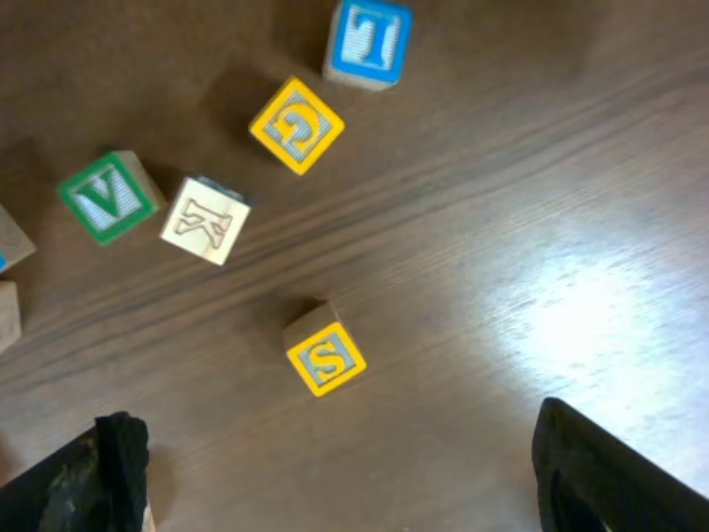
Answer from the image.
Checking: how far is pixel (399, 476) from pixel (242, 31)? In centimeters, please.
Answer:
Approximately 26.3 centimeters
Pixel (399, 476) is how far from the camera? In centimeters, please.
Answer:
Approximately 29.7 centimeters
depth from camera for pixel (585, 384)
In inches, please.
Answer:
Approximately 12.1 inches
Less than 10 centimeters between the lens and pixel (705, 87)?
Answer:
No
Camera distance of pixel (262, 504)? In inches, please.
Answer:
Approximately 11.1 inches
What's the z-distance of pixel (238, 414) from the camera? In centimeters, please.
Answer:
Approximately 26.4 centimeters
